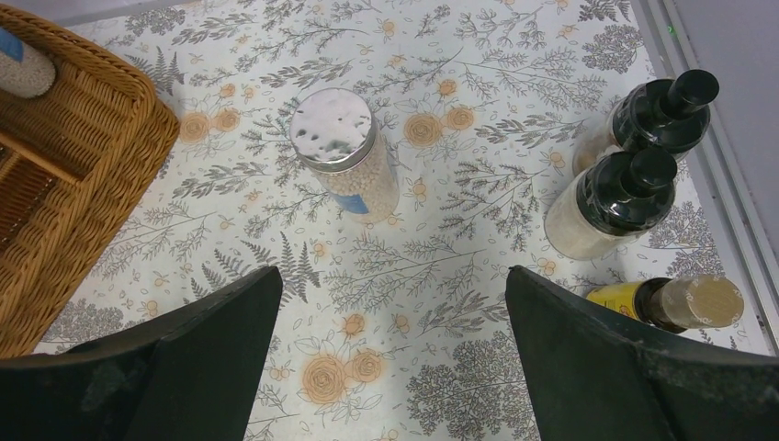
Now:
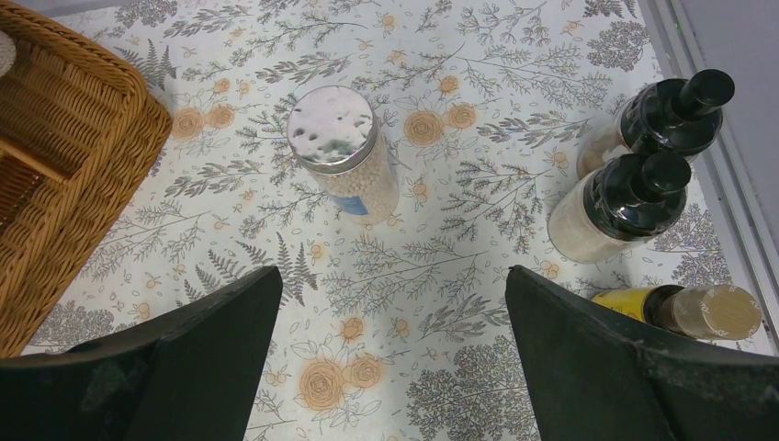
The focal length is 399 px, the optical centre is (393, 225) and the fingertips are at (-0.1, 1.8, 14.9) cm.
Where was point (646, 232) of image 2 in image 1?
[636, 227]
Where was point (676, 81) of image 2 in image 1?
[665, 81]
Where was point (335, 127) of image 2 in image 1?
[336, 127]
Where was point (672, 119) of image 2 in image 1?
[661, 118]
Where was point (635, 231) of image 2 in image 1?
[626, 225]
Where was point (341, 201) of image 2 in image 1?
[342, 200]
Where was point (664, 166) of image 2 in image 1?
[651, 162]
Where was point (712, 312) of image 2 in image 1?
[697, 301]
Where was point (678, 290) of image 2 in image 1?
[666, 282]
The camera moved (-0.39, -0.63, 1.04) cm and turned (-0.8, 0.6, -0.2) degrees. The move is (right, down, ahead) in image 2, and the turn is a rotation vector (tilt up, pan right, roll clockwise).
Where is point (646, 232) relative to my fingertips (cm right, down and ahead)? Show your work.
In image 1: (636, 227)
Lens distortion: small
Corrected for the turn = (636, 227) rotated by (0.8, -0.6, 0.2) degrees = (630, 222)
Shift in x = 630 - 646 = -16 px
Pixels from centre = 630 - 393 = 237 px
Depth = (focal length * move right - pixels from centre * move ahead) / shift = (399 * (-0.39) - 237 * 1.04) / (-16) = (-155.61 - 246.48) / (-16) = -402.09 / (-16) = 25.1 cm
Right of the camera ≈ 16.1 cm
Down from the camera ≈ 0.5 cm
From the fingertips = (right, down, depth) - fingertips = (16.1, 0.5, 25.1) - (-0.1, 1.8, 14.9) = (16.2, -1.3, 10.2) cm
Would the fingertips close on that exact spot? no
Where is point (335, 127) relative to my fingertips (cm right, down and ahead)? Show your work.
In image 1: (336, 127)
Lens distortion: small
Corrected for the turn = (336, 127) rotated by (0.8, -0.6, 0.2) degrees = (332, 121)
Shift in y = 121 - 127 = -6 px, too small to triangulate
Estimated depth ≈ 24.9 cm
Right of the camera = (x - centre x) * depth / focal length = (335 - 393) * 24.9 / 399 = -3.6 cm
Down from the camera = (y - centre y) * depth / focal length = (127 - 225) * 24.9 / 399 = -6.1 cm
From the fingertips = (right, down, depth) - fingertips = (-3.6, -6.1, 24.9) - (-0.1, 1.8, 14.9) = (-3.5, -7.9, 10.0) cm
Would the fingertips close on that exact spot? no
